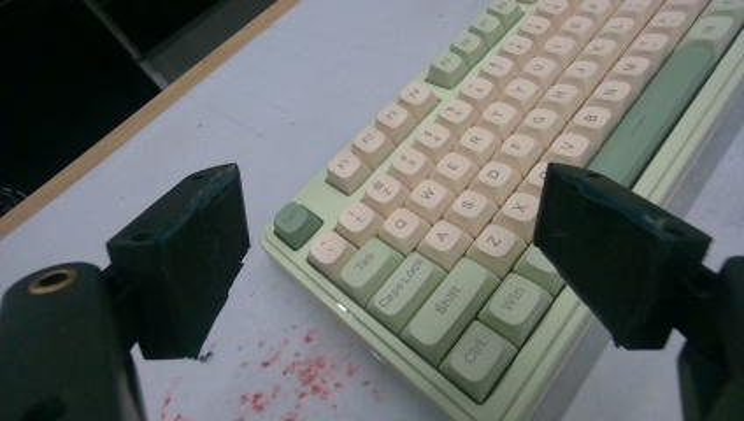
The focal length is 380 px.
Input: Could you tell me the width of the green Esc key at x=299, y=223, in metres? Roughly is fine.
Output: Best guess: 0.02 meters.
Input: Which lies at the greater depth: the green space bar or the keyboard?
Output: The keyboard is deeper.
